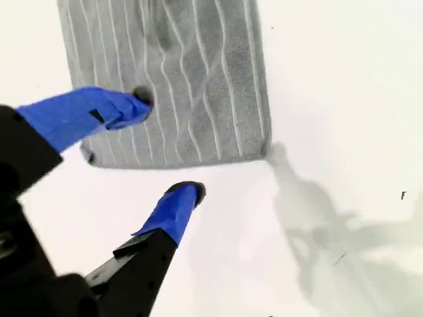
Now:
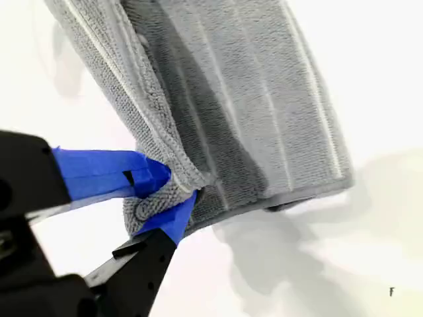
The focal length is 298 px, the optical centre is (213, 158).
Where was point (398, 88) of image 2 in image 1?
out of view
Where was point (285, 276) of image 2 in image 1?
[332, 211]
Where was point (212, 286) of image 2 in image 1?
[261, 217]
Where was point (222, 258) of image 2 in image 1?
[273, 191]
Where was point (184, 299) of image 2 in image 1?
[234, 228]
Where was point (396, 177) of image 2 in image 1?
out of view
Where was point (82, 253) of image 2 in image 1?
[153, 179]
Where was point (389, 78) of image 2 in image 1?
out of view
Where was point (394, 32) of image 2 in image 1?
out of view
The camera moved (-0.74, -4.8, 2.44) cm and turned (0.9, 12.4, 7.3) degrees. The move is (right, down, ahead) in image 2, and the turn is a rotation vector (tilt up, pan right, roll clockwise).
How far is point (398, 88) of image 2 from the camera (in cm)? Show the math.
Same point in image 1: out of view, so can't triangulate
Depth by eye ≈ 15.5 cm
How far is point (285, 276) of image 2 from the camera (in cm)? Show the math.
Same point in image 1: (332, 211)
Lens distortion: small
Corrected for the turn = (332, 211) rotated by (-0.9, -12.4, -7.3) degrees = (268, 202)
Parallax in y = 202 - 276 = -74 px
Pixels from centre = 202 - 158 = 44 px
Depth = (focal length × move down - pixels from centre × move ahead) / parallax = (298 × (-4.8) - 44 × 2.44) / (-74) = (-1430.4 - 107.36) / (-74) = -1537.76 / (-74) = 20.8 cm
